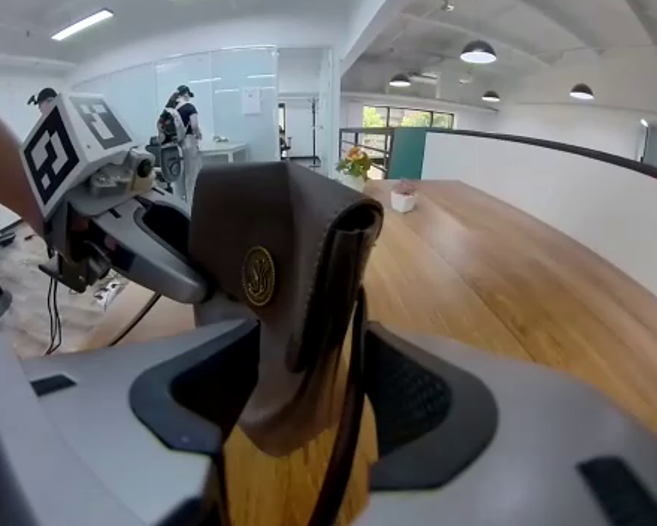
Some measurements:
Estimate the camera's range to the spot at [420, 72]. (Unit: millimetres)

3938

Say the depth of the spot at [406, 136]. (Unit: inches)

56.7

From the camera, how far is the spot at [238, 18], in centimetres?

205.7

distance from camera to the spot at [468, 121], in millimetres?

4829

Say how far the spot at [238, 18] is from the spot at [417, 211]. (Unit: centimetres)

418.4

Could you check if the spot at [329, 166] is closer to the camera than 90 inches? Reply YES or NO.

NO

